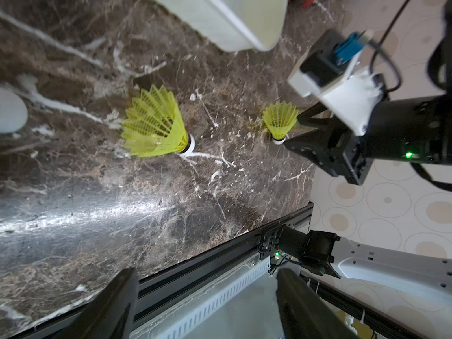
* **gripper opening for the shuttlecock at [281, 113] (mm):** 60
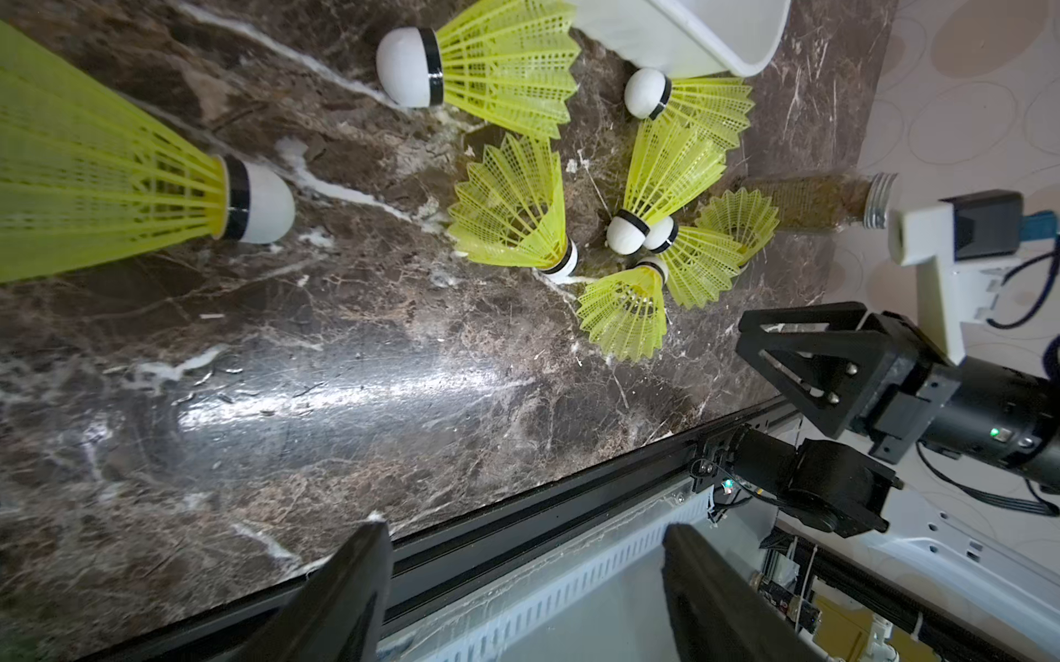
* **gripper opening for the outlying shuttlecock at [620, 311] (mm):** 59
